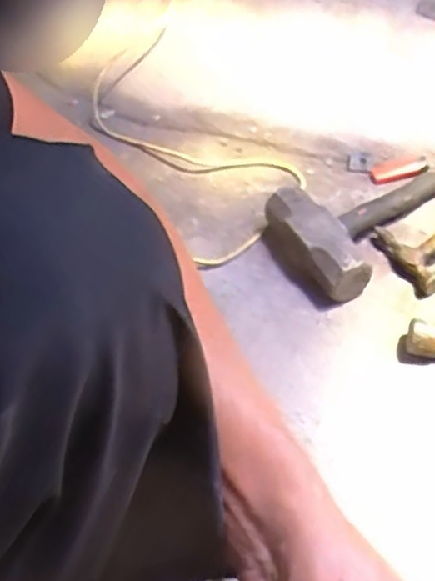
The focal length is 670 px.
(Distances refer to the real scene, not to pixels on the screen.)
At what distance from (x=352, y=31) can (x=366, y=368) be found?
63.1 cm

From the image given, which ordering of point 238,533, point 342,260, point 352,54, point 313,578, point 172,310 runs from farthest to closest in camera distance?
point 352,54 > point 342,260 > point 238,533 > point 313,578 > point 172,310

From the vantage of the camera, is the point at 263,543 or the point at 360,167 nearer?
the point at 263,543

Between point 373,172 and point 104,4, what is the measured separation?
2.056 ft

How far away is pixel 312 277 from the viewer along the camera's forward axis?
2.577 ft

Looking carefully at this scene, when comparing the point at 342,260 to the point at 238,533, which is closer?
the point at 238,533

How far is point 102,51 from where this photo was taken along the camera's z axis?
1.181m

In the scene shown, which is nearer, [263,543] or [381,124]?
[263,543]

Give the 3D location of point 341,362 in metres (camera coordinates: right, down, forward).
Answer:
(0.138, 0.079, 0.748)

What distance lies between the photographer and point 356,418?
756 mm

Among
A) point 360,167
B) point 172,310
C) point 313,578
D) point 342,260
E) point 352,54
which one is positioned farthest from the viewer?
point 352,54

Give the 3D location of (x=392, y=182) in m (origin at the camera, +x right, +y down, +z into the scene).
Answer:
(0.235, -0.143, 0.877)

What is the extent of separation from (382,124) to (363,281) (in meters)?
0.547

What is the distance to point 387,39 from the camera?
1.073m

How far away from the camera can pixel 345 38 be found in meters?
1.103

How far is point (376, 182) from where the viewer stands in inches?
35.37

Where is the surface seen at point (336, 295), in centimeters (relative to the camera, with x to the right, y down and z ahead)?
(13.6, 0.6, 76.3)

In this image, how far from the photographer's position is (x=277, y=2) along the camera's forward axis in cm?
108.7

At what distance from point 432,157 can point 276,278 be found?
302 millimetres

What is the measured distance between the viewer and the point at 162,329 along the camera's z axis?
0.731ft

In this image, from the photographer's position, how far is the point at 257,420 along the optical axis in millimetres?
314

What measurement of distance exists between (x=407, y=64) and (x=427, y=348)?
0.605 meters

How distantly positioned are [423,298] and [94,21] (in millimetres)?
807
